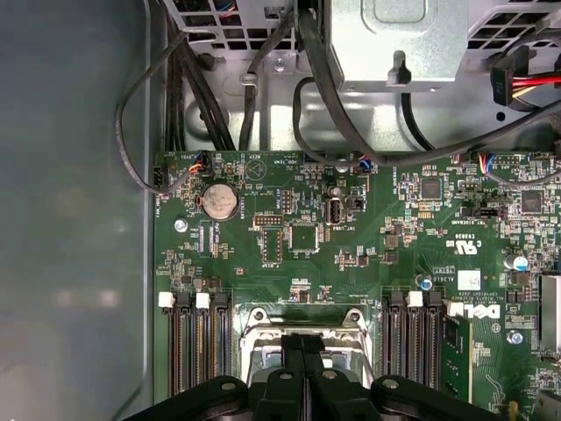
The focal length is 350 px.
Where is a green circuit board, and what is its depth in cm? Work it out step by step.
Position in the image: (318, 240)
Edge pixels: (154, 279), (539, 288)
Span in pixels = sqrt((539 - 154)**2 + (288 - 279)**2) = 385 px
True span ~ 22.5 cm
Distance = focal length * true span / span in pixels = 350 * 22.5 / 385 = 20.5 cm
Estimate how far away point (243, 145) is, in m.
0.215
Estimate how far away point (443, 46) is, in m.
0.120
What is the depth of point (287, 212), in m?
0.203
